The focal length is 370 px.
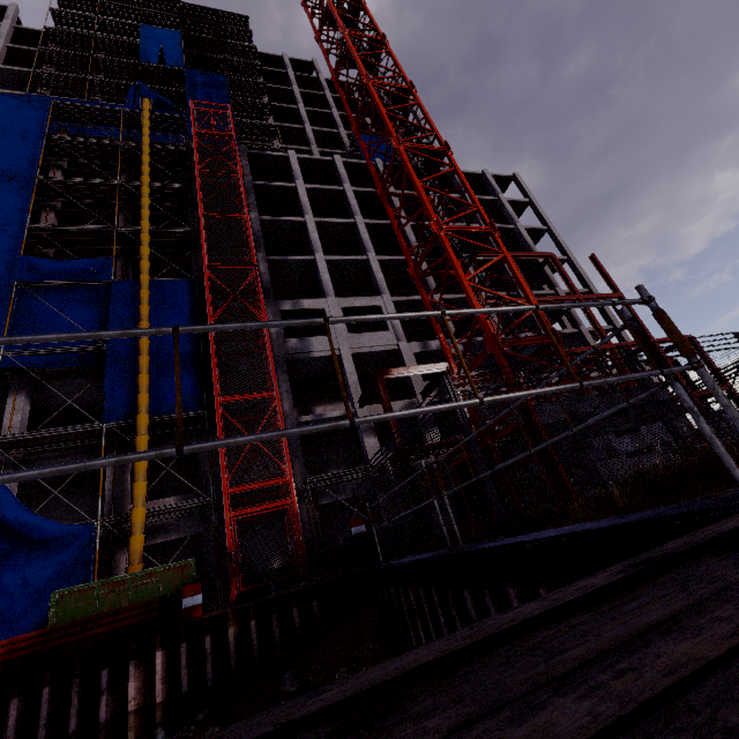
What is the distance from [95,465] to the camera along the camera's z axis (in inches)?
46.2

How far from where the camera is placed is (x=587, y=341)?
2916 centimetres

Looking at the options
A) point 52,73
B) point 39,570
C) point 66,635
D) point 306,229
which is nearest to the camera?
point 66,635

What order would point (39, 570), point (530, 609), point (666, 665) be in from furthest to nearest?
point (39, 570) → point (530, 609) → point (666, 665)

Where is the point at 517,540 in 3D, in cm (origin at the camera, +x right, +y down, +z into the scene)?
(167, 193, 415)

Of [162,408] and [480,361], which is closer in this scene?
[480,361]

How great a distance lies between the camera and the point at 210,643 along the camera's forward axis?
27.7 feet

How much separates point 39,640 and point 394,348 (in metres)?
19.9

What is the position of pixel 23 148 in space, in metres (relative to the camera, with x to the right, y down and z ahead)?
(-20.61, -13.17, 22.02)

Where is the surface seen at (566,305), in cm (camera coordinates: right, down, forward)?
(116, -38, 218)

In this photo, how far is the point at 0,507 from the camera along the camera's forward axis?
42.7 ft

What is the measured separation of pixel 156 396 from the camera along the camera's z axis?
16.8 meters

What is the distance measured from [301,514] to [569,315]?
2607 centimetres

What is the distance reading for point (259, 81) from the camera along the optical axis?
132 feet

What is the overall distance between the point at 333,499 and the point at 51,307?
16.7 metres

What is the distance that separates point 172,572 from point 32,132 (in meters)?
27.9

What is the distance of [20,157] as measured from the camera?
2161 cm

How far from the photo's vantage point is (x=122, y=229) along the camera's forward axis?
21.0 meters

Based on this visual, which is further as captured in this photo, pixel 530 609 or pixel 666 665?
pixel 530 609

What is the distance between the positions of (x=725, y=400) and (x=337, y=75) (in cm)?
2584

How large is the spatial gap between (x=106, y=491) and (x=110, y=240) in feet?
47.5

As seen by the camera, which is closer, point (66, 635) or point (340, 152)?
point (66, 635)

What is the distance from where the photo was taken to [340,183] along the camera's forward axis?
104 feet
